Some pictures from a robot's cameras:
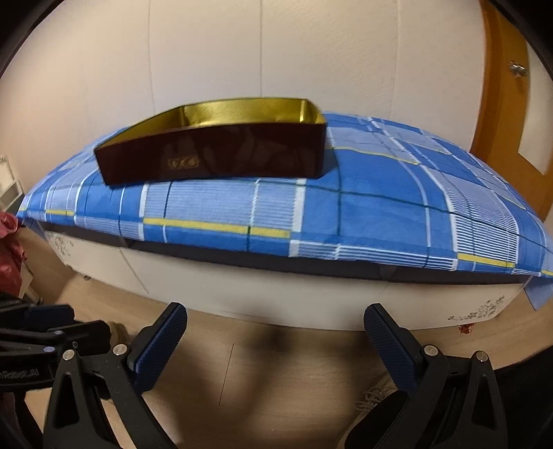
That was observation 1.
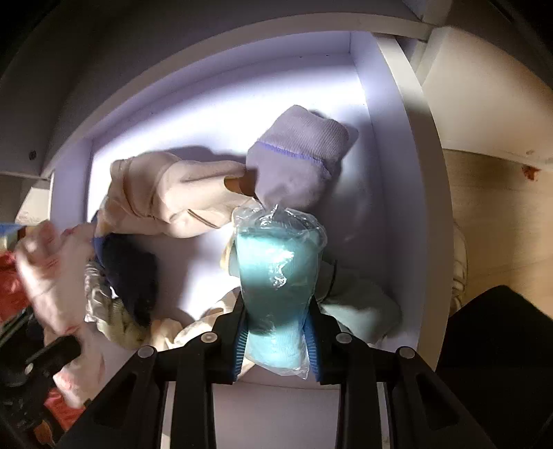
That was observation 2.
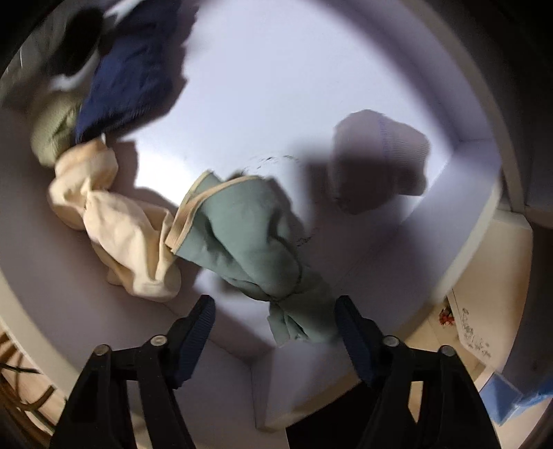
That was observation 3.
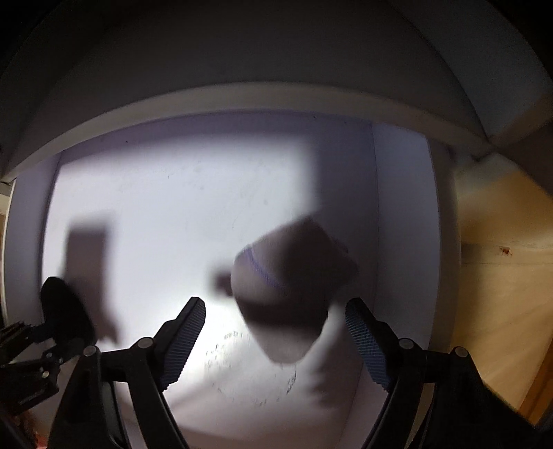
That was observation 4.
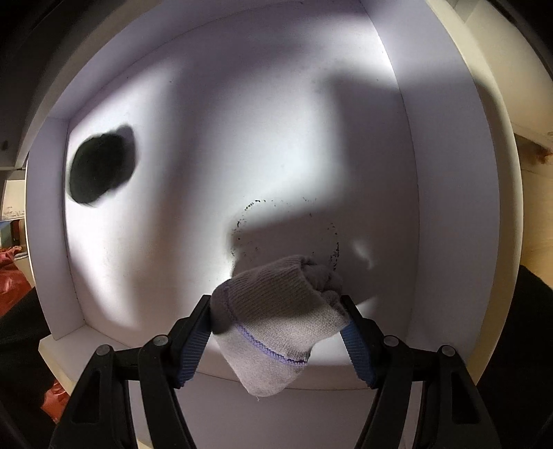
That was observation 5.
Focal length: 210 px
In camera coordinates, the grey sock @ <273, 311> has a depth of 4 in.
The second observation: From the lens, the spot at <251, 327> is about 4 in away.
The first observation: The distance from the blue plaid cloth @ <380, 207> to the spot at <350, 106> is 22 in.
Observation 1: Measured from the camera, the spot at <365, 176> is 8 in away.
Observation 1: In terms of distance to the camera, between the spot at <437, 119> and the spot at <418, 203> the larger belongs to the spot at <437, 119>.
